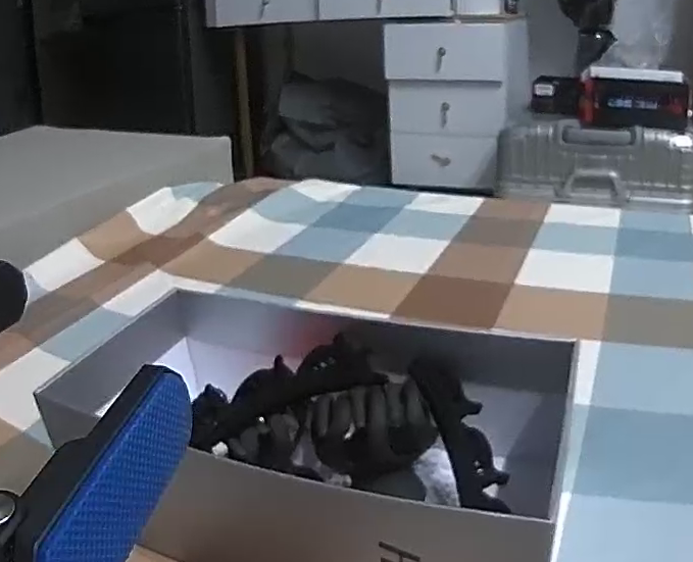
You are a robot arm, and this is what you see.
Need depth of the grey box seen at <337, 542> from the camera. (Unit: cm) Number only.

17.3

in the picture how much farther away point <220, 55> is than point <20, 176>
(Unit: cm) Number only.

142.2

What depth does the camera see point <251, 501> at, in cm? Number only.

17.9

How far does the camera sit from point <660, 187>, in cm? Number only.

123.8

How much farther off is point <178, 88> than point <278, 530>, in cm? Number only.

176.2

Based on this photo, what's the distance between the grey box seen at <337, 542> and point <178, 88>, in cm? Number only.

197.8

